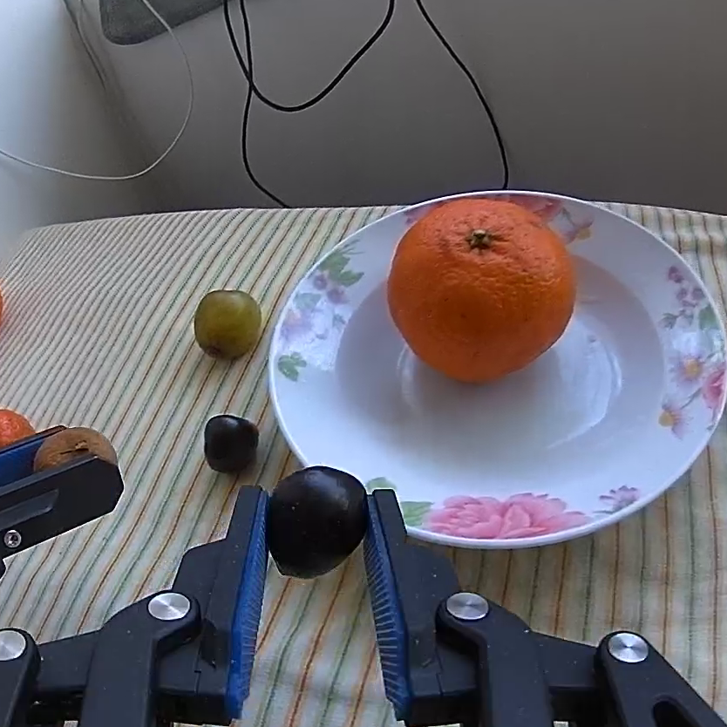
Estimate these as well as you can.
**What width must the gripper clear to close on the green fruit at pixel (x=226, y=315)?**
3.2 cm.

**the white floral plate vs the green fruit at pixel (x=226, y=315), which is further away**
The green fruit.

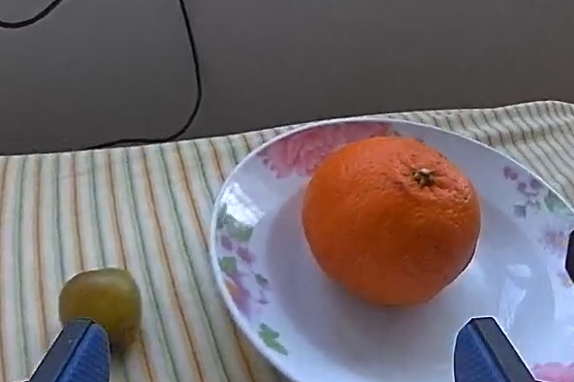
**What width must the gripper clear to close on the orange at pixel (x=393, y=219)?**
7.1 cm.

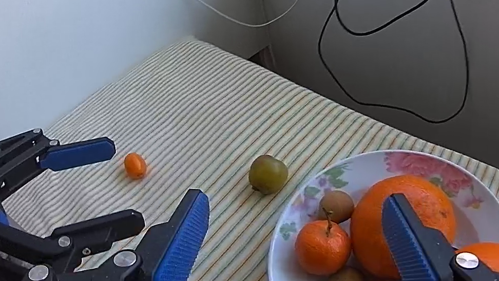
**What width must the gripper clear to close on the small fruit at pixel (x=266, y=174)?**
3.2 cm.

